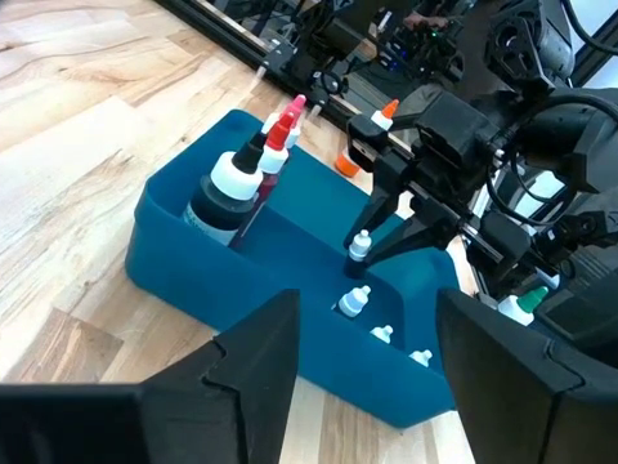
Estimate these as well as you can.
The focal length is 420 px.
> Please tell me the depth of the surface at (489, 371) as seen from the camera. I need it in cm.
7.4 centimeters
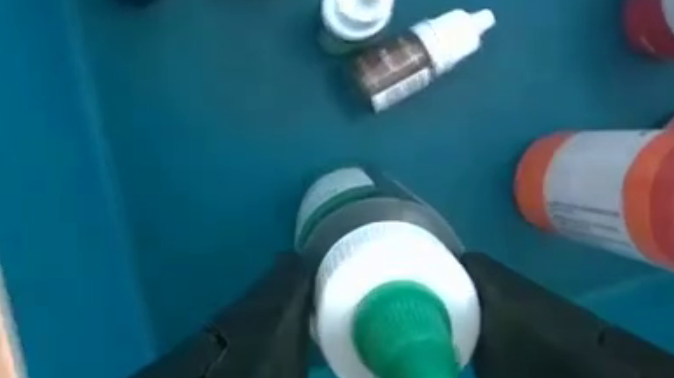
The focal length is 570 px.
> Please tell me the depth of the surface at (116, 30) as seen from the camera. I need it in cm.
17.2 centimeters
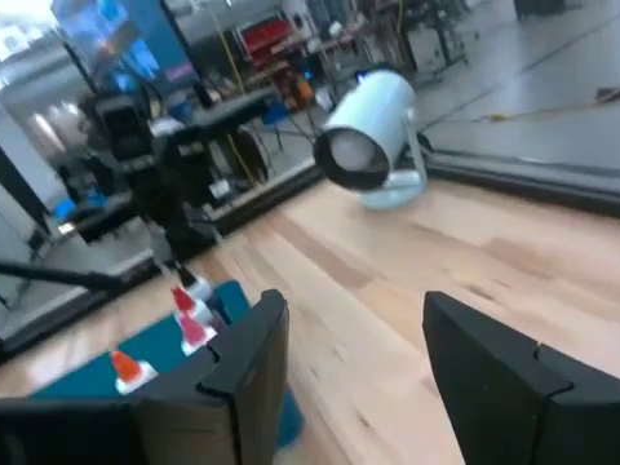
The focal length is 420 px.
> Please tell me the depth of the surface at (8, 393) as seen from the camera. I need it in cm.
59.2 centimeters
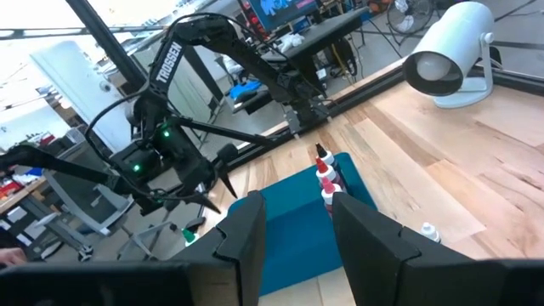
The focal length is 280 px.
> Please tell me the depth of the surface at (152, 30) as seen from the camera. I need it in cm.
456.2 centimeters
